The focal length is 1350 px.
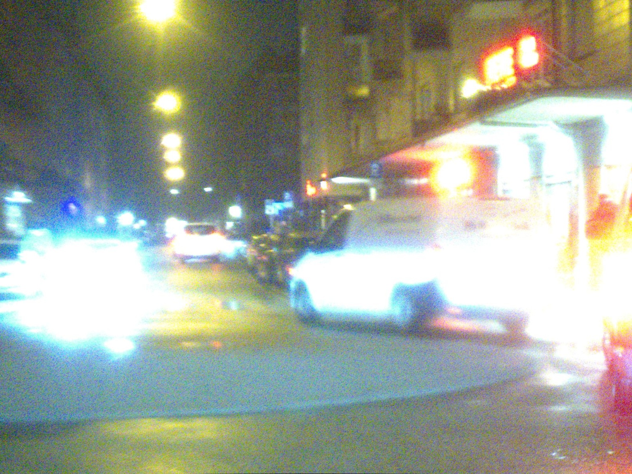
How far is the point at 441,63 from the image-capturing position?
131 feet

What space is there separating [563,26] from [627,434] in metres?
18.9

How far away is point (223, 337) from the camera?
16.7 metres

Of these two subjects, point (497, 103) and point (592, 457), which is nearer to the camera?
point (592, 457)

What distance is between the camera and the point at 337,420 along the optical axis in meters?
9.97

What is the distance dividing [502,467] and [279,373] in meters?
4.44

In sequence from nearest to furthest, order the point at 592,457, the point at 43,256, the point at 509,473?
the point at 509,473 < the point at 592,457 < the point at 43,256

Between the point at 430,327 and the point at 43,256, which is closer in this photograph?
the point at 430,327

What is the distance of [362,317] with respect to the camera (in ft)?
63.6

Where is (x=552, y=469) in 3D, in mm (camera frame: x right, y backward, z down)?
(1419, -8146, 1390)

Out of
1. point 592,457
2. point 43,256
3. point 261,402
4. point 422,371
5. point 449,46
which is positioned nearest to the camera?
point 592,457

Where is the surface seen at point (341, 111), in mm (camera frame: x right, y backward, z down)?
(1366, -72187, -6638)

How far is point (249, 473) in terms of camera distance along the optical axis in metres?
8.02

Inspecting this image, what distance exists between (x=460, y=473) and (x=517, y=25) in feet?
82.0

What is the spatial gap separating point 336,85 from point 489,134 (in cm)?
4180

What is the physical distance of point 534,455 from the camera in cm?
853

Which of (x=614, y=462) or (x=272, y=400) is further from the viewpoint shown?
(x=272, y=400)

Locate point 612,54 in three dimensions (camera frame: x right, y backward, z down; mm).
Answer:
(5297, -24209, -3242)

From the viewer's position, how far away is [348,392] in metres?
11.2

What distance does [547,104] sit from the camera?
78.3 ft

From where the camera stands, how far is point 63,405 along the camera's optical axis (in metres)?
10.6

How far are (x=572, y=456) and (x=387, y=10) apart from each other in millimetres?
39721

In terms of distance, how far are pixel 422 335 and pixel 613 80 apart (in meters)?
8.64
